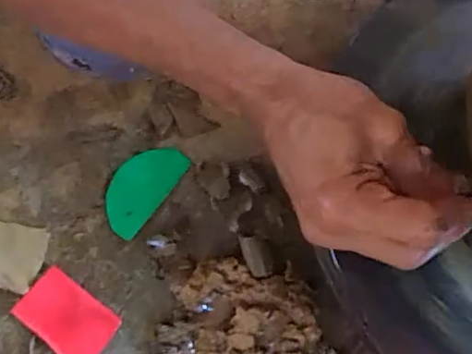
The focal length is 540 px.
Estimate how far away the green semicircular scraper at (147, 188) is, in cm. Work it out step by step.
Edge pixels: (175, 148), (110, 229)
True size ≈ 8.8 cm
Apparent size = √((175 − 110)² + (229 − 148)²) = 104 px
Depth = focal length × true size / apparent size = 540 × 8.8 / 104 = 45.7 cm
